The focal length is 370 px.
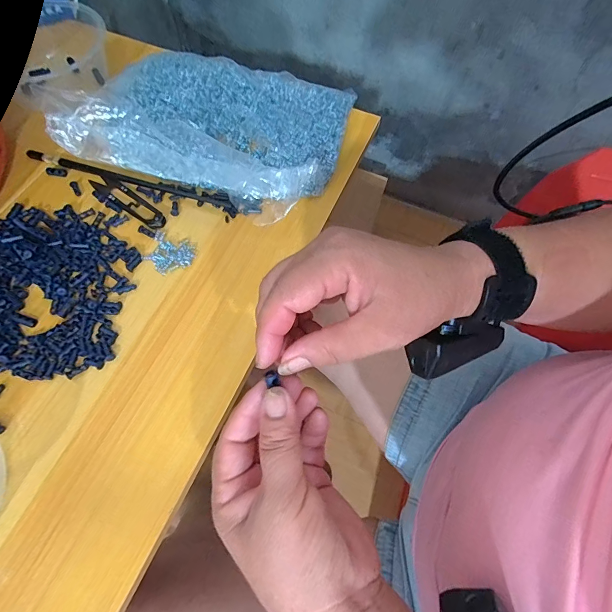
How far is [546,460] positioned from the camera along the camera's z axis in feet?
0.651

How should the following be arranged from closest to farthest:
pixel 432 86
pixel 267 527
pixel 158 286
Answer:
1. pixel 267 527
2. pixel 158 286
3. pixel 432 86

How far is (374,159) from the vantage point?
860 millimetres

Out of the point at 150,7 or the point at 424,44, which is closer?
the point at 424,44

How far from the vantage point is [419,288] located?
0.186 m

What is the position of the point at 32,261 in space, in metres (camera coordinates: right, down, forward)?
(-0.235, -0.038, 0.317)

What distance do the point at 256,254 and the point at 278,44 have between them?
59.9cm

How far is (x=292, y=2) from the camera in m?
0.647

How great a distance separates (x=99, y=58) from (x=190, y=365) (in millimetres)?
402

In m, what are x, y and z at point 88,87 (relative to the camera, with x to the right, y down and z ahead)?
(-0.250, -0.252, 0.424)

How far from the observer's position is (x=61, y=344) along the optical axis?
0.967 feet

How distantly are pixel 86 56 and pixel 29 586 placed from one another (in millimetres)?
522

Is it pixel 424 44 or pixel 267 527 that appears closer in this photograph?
pixel 267 527

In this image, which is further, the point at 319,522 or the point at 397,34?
the point at 397,34

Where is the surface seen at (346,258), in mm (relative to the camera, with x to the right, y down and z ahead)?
(20, -23, 181)

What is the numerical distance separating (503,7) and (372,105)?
26.7 centimetres

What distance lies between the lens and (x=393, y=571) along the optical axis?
1.015 feet

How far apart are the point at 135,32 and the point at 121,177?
0.517 metres

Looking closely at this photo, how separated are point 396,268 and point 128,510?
0.238 meters

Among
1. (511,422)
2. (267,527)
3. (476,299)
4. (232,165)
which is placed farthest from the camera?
(232,165)

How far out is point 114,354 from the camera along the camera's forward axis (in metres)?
0.296

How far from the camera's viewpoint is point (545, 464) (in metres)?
0.198

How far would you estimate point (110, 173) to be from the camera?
1.212 ft
